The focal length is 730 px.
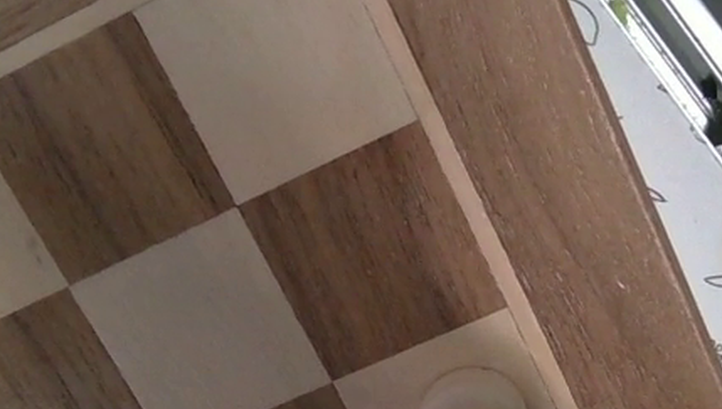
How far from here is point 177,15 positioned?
0.354 ft

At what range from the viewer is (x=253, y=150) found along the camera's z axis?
0.359 feet

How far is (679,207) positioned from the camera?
12.3 cm

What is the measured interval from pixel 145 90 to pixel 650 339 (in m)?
0.083

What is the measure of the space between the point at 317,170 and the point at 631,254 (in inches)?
1.88

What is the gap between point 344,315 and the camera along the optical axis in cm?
11.2

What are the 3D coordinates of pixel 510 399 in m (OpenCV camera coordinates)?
(0.023, 0.029, 0.107)

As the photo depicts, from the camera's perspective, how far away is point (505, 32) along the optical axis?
0.328ft

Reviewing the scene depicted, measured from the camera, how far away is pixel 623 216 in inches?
4.00

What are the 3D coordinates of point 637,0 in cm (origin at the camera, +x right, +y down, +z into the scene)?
(5.6, -4.2, 14.3)

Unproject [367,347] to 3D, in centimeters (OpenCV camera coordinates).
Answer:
(0.1, 2.2, 11.2)

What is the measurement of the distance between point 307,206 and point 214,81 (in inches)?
0.86

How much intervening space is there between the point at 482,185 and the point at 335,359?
3.5 centimetres

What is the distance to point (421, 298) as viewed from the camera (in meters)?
0.109

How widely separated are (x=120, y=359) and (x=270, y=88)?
0.049 metres

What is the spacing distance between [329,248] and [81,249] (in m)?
0.038

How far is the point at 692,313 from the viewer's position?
103mm

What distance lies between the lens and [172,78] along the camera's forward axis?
0.110 m
